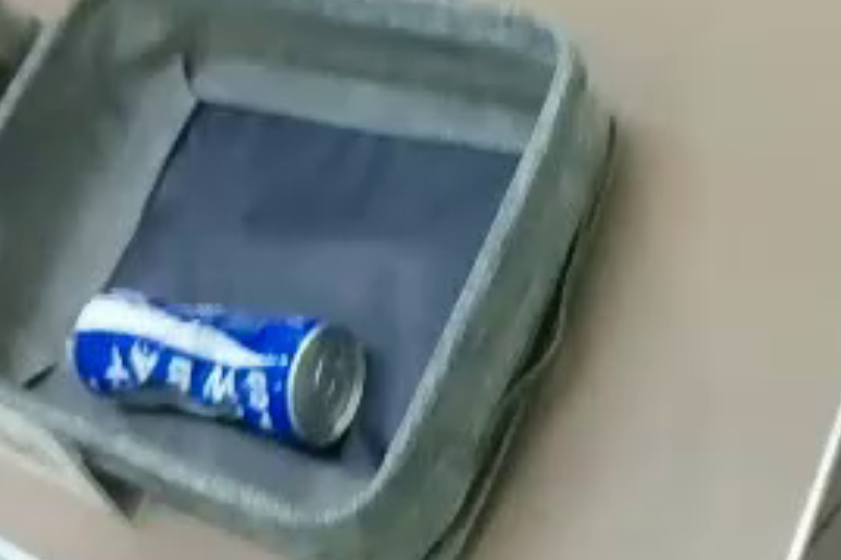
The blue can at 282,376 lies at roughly 44.2cm from the camera.
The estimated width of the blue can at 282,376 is 4.5cm.
